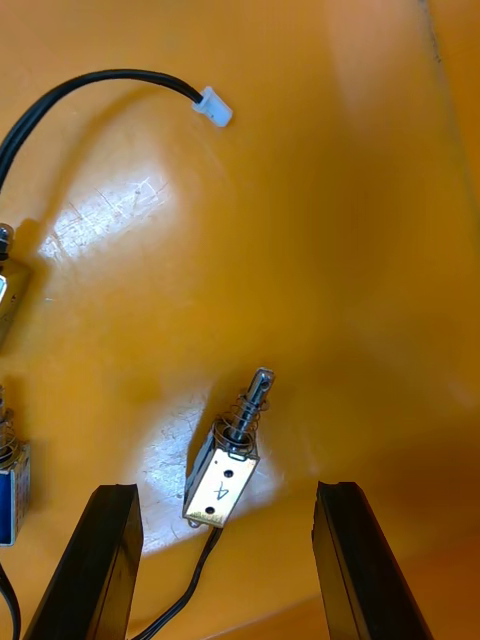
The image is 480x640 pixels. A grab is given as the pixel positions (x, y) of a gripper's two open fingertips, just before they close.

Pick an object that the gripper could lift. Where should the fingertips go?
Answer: [[175, 418], [285, 452]]

